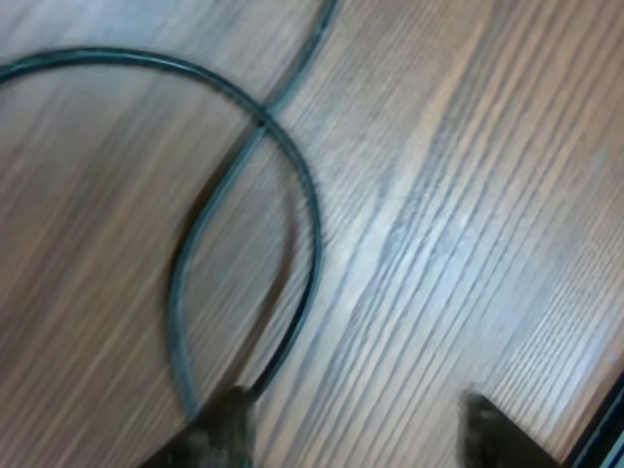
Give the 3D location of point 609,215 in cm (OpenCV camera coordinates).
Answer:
(15.4, -1.0, 23.5)

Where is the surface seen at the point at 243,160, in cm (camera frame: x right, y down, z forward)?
(-2.4, -2.6, 17.6)

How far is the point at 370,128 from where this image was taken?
187mm

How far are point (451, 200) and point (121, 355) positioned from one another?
144mm

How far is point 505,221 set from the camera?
0.710 ft

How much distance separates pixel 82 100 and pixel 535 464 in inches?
6.18

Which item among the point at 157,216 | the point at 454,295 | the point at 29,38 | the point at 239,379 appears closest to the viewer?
the point at 29,38

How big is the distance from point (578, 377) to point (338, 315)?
15.8 cm

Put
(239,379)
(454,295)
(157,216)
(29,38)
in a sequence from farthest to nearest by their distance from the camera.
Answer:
(454,295) > (239,379) > (157,216) > (29,38)

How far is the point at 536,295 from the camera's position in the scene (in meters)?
0.23

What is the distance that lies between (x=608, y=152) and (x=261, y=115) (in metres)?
0.17

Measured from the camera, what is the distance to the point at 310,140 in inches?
7.13

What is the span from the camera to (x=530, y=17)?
194mm

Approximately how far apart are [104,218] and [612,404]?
0.28m

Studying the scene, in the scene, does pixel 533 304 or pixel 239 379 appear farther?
pixel 533 304

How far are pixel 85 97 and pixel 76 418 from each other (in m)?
0.11

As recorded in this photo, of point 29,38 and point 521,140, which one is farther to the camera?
point 521,140

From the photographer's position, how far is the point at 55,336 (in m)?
0.17

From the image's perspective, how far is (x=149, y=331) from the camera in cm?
18.2

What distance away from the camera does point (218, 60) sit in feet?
0.54

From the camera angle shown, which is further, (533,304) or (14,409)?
(533,304)

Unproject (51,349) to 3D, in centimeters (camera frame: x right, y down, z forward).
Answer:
(-8.9, 4.0, 17.4)

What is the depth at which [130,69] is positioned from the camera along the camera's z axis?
15.9 cm
